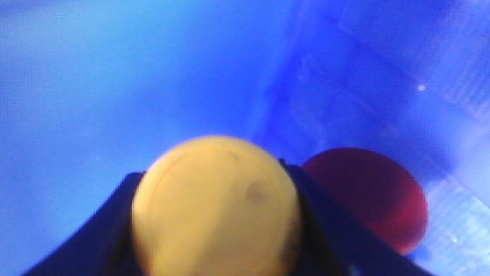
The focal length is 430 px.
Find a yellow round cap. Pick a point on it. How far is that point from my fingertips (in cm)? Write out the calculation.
Where the fingertips would meet: pixel (216, 201), depth ~ 11.7 cm
Yellow round cap: pixel (217, 227), depth ~ 8.8 cm
Ahead = object depth - fingertip depth = 8.8 - 11.7 = -2.9 cm
Right of the fingertips ~ -0.1 cm
Down from the fingertips ~ -0.3 cm
Straight-line distance = sqrt(ahead**2 + right**2 + down**2) = sqrt((-2.9)**2 + (-0.1)**2 + (-0.3)**2) = 2.9 cm
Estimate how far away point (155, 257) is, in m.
0.086
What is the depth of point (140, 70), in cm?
11.9
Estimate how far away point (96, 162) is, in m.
0.134
